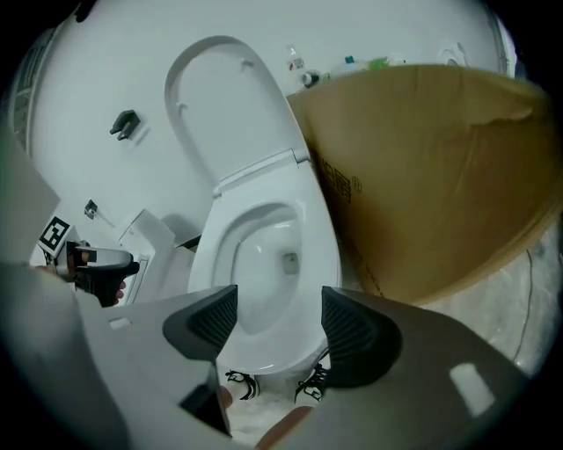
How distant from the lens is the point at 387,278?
0.776 ft

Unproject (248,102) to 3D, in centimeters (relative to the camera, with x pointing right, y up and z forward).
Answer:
(-9.5, 37.2, 31.8)

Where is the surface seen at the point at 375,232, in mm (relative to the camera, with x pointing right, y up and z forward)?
(196, -19, 237)

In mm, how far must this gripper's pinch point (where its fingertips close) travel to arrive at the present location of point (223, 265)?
294

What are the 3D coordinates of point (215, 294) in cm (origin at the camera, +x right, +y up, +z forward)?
(-3.6, -4.1, 6.6)

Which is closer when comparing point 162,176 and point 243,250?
point 243,250

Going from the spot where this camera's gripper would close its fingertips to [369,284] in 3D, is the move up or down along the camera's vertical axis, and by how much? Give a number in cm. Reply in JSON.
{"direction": "down", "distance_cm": 14.8}

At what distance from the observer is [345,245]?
21.03 inches

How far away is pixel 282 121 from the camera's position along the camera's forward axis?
34.9 cm

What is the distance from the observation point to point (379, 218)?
202 mm

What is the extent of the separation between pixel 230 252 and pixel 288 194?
0.804 ft

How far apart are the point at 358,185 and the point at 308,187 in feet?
0.40

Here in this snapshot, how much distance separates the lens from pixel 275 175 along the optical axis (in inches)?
15.84

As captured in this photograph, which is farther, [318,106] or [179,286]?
[179,286]

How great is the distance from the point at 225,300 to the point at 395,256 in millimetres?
266

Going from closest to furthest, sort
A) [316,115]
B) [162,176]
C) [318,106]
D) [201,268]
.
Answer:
[318,106] < [316,115] < [201,268] < [162,176]

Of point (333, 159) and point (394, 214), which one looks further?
point (333, 159)

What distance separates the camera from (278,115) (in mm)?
339

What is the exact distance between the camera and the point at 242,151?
417 mm

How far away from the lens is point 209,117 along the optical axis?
34.0cm

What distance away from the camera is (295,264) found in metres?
0.51

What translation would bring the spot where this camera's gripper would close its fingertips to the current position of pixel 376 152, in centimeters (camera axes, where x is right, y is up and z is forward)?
(13.8, 14.8, 3.6)

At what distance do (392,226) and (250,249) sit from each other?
1.371 feet

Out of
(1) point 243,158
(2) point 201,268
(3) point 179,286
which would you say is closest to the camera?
(2) point 201,268

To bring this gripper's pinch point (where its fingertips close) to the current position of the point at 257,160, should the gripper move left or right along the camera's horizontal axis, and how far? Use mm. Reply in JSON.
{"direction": "left", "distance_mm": 70}

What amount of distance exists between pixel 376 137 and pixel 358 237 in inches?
10.99

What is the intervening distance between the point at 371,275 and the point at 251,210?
0.41m
